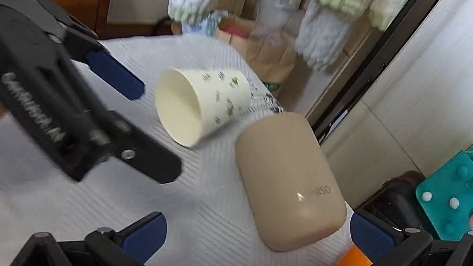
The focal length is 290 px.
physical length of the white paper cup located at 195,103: 9.4 centimetres
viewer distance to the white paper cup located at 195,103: 26.0 centimetres
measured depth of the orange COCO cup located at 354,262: 21.2 centimetres
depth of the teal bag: 52.4 centimetres
